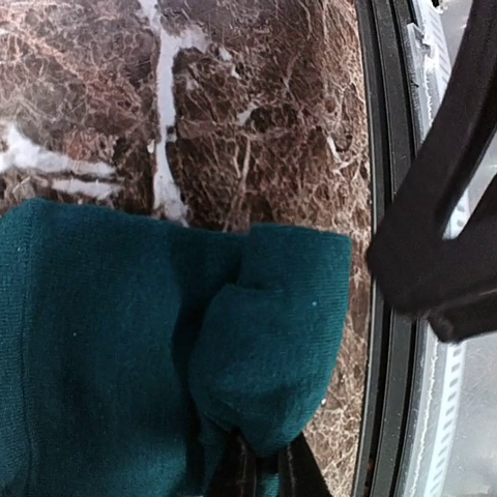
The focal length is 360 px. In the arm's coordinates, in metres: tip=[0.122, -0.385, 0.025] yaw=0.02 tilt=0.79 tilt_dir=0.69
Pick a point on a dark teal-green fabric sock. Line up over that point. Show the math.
Dark teal-green fabric sock: pixel (116, 339)
Spot straight below the gripper: (234, 418)
Gap right in the image ≈ -0.037 m
Gap up in the image ≈ 0.032 m
Image right, in the arm's axes = (cos(yaw), sin(yaw)) = (cos(0.02), sin(0.02)) = (1.000, 0.020)
Image up, in the arm's axes = (-sin(yaw), cos(yaw)) = (-0.020, 1.000)
Move = gap right × image right + gap up × image up = -0.037 × (1.000, 0.020) + 0.032 × (-0.020, 1.000) = (-0.038, 0.031) m
Goal = tip + move = (0.122, -0.385) + (-0.038, 0.031) = (0.084, -0.354) m
Distance to move = √((-0.038)² + 0.031²) = 0.049 m
Lined up before the move (within 0.02 m)? 0.049 ≥ 0.02, so no
